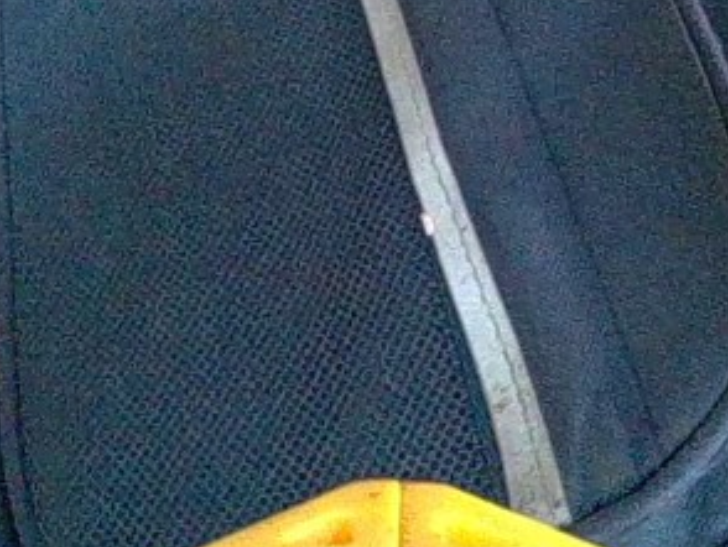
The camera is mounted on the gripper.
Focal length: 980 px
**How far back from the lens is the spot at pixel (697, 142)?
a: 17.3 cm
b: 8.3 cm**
a

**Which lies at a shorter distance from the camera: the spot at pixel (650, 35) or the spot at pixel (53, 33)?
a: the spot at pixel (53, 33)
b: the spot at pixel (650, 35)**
b

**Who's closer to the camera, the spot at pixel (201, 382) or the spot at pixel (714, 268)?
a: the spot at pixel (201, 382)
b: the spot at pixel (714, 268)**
b

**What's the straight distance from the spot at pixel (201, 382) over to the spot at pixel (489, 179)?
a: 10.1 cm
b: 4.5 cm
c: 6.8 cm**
c

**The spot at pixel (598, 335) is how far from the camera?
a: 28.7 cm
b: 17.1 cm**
b

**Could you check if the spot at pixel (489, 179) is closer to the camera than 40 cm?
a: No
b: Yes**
b

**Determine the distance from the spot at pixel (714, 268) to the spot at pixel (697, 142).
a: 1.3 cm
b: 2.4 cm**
b

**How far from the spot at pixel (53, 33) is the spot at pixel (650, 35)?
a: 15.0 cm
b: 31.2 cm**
a

